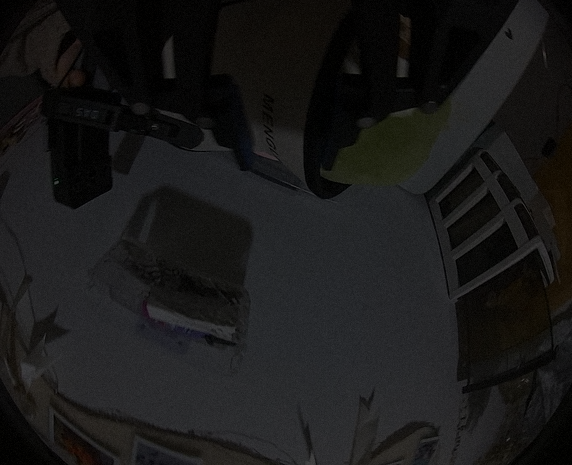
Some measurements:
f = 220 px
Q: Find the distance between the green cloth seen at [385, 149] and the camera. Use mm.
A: 115 millimetres
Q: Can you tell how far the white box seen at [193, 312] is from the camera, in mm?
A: 132 millimetres
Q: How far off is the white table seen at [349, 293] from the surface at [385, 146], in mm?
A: 209 millimetres
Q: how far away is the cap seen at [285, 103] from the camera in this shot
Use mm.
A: 86 millimetres
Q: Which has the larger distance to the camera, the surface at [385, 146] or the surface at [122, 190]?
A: the surface at [122, 190]
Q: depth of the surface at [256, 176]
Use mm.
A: 330 millimetres
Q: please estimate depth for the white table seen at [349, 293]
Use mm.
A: 268 millimetres
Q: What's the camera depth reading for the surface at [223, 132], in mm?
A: 85 millimetres
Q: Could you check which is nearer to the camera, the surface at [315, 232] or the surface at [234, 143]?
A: the surface at [234, 143]
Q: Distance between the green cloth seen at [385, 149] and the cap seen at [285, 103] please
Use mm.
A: 66 millimetres
